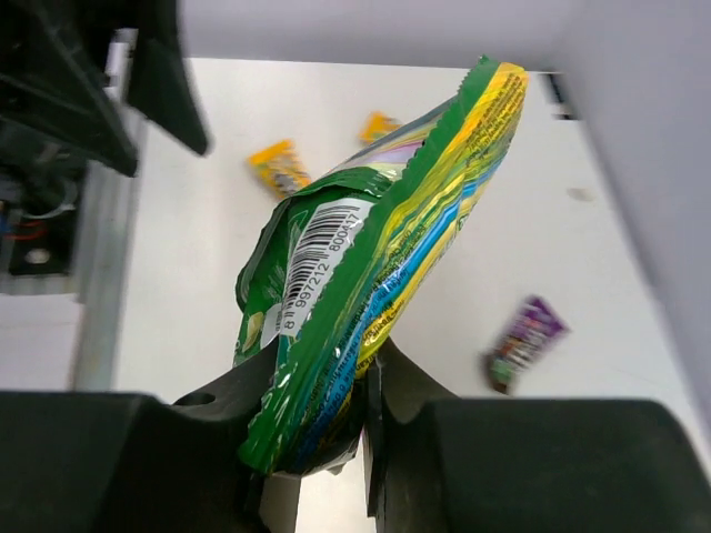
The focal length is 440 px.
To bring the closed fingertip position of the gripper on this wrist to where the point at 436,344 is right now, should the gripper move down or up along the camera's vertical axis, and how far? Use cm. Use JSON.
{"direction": "down", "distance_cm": 7.2}

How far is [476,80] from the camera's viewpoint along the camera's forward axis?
104mm

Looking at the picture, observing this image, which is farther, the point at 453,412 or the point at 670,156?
the point at 670,156

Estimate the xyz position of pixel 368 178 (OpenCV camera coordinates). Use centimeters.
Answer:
(0.3, -2.3, 10.6)

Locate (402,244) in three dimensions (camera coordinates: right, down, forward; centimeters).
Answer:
(1.0, -0.6, 9.2)

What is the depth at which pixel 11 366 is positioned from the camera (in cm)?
46.3

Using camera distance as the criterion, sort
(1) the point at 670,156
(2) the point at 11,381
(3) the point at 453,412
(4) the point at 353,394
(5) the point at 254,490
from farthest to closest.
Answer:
(1) the point at 670,156 → (2) the point at 11,381 → (4) the point at 353,394 → (5) the point at 254,490 → (3) the point at 453,412

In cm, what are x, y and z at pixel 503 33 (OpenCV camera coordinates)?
(26.0, -42.0, 75.6)

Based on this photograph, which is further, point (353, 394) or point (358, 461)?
point (358, 461)

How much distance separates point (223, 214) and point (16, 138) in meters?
0.228

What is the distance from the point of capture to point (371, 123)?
64.4 centimetres

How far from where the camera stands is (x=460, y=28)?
0.738 m

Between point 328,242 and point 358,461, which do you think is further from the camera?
point 358,461

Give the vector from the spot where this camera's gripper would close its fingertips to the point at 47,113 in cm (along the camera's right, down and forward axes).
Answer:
(-16.8, -10.7, 9.4)

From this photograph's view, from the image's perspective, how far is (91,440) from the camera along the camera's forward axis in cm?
3.2

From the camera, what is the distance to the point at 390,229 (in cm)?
8.7

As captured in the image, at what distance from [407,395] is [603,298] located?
0.622 metres

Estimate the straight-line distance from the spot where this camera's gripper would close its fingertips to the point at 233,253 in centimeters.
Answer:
43.4

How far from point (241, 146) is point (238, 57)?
0.223m

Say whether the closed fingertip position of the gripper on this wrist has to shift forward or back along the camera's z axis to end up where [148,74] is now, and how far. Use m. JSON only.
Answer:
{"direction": "forward", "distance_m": 0.151}

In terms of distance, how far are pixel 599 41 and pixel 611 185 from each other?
0.237 meters

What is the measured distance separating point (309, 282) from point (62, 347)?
50.3cm

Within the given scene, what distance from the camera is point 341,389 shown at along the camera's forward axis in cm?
8.7

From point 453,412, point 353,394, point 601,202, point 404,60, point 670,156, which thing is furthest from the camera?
point 404,60

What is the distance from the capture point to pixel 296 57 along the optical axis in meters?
0.755

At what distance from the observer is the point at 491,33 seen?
0.753 m

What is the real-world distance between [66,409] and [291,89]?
72.4 centimetres
